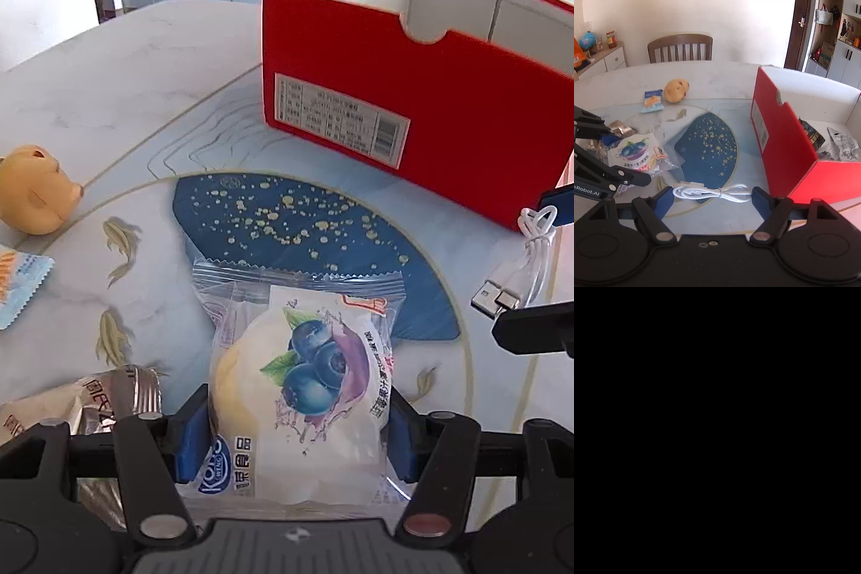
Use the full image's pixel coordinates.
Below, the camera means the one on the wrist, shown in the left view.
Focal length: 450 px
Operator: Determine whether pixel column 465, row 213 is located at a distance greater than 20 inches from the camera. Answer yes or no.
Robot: no
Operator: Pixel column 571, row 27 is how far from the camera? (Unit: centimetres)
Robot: 33.5 centimetres
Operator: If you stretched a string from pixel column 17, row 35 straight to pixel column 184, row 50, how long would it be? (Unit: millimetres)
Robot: 865 millimetres
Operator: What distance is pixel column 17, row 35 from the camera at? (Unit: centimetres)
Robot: 88.2 centimetres
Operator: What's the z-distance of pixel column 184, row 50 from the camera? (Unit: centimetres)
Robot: 41.3 centimetres
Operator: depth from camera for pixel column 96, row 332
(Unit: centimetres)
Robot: 21.2 centimetres
